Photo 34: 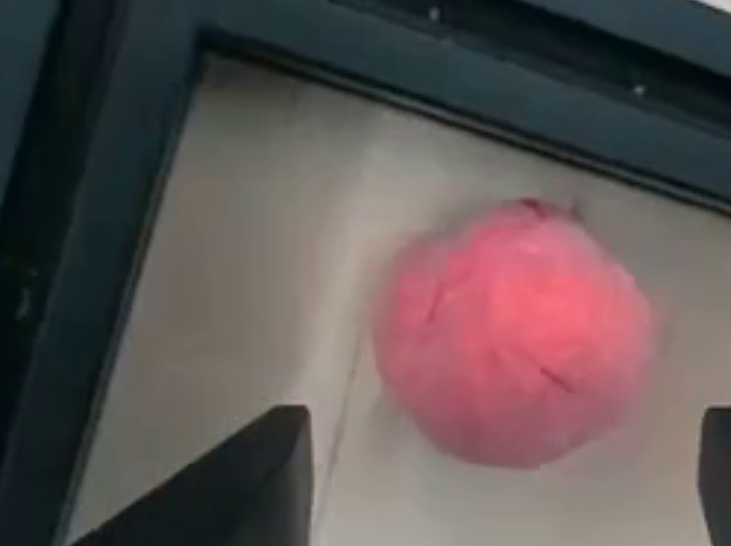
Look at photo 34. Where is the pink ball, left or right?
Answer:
right
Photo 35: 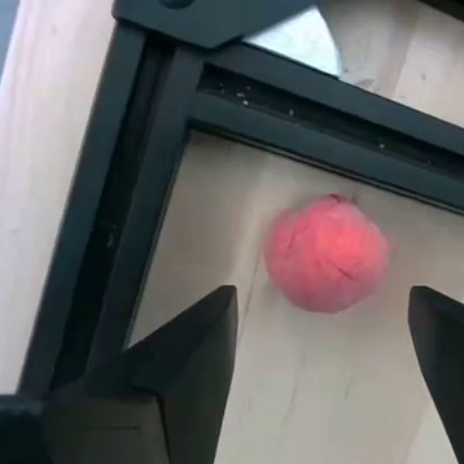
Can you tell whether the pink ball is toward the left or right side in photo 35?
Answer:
right
